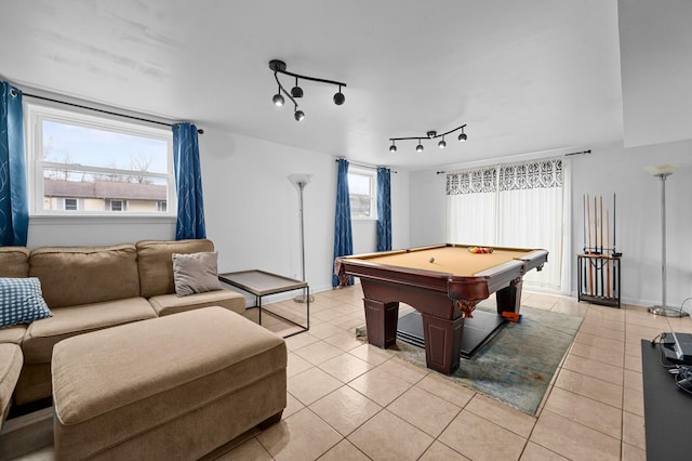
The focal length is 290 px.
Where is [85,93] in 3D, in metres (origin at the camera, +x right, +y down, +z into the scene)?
(-2.42, -1.27, 2.67)

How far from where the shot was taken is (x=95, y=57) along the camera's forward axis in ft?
6.81

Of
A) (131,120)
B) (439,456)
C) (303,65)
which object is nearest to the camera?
(439,456)

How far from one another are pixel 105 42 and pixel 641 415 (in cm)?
419

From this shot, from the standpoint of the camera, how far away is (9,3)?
1.55 meters

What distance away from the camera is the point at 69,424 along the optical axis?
107 centimetres

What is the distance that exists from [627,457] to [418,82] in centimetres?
273

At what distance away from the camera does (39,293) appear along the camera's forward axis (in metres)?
2.17

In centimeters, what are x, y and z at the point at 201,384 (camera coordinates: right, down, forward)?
(-70, 74, 138)

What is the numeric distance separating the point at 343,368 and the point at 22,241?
118 inches

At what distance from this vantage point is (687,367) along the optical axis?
153cm

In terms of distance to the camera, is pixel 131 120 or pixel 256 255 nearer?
pixel 131 120

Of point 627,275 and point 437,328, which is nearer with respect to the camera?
point 437,328

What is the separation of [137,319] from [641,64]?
3672mm

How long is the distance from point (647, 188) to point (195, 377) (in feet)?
18.7

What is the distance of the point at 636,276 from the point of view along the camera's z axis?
411 cm

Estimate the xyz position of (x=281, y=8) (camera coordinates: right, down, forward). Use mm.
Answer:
(-354, -1221, 1574)

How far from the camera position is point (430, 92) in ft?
8.52

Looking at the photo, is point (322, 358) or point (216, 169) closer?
point (322, 358)

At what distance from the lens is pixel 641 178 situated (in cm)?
403

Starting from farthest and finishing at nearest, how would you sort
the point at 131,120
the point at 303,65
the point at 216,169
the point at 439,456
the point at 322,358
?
the point at 216,169 → the point at 131,120 → the point at 322,358 → the point at 303,65 → the point at 439,456

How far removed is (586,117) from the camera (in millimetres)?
3176

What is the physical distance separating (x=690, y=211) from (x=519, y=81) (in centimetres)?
345
